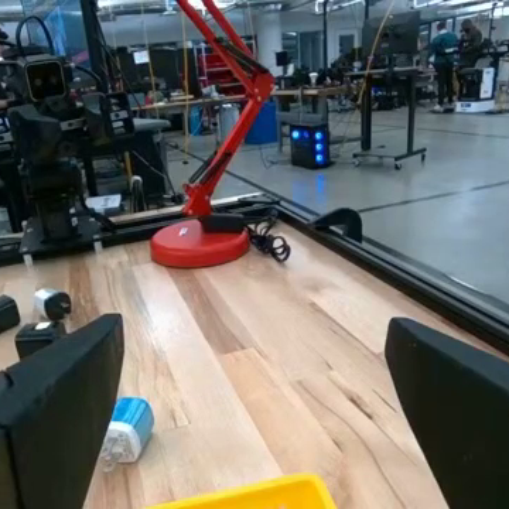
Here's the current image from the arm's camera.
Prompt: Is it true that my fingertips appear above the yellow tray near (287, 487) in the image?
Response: Yes.

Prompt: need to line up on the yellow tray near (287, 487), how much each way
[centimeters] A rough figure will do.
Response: Right: 3 cm and down: 13 cm.

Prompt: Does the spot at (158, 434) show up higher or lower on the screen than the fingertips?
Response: Lower.

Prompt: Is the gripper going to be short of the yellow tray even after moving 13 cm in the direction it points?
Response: No.

